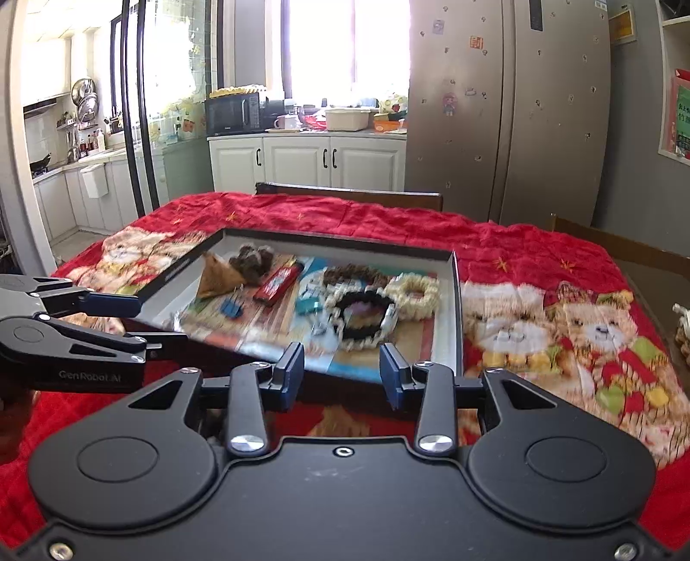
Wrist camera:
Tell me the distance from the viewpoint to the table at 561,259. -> 0.426 m
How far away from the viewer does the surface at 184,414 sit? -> 0.061 m
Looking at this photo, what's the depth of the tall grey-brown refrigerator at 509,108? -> 1.065 m
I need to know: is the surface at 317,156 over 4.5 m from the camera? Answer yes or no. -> no
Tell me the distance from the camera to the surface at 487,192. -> 1.260 m
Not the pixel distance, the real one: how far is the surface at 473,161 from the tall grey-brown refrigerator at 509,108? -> 0.288 m
